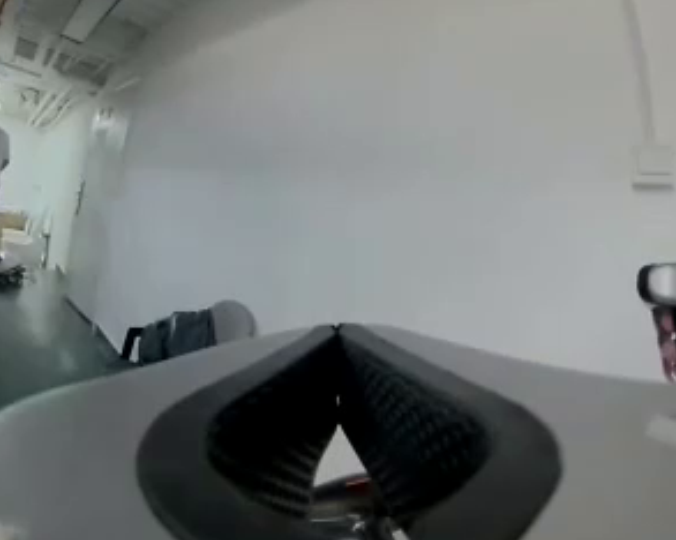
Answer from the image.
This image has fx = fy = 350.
**Question:** Where along the depth axis is the surface at (74, 155), counting from the camera? A rough figure will do.
**Answer:** 360 centimetres

**Question:** Let me know the depth of the surface at (520, 178). A rough figure will do.
**Answer:** 74 centimetres

**Question:** From this vantage point, how far off is the surface at (564, 24)? A rough figure will do.
**Answer:** 62 centimetres

**Question:** From the camera's point of view, is the surface at (61, 298) more than 460 centimetres away?
**Answer:** No

**Question:** Camera distance of the surface at (275, 271)? A rough figure will do.
**Answer:** 125 centimetres

**Question:** Give me the depth of the surface at (596, 56). A rough figure will do.
**Answer:** 59 centimetres

**Question:** distance the surface at (596, 56) and the surface at (404, 31)
A rough figure will do.
**Answer:** 58 centimetres

**Question:** Say the depth of the surface at (404, 31). A rough figure will do.
**Answer:** 89 centimetres

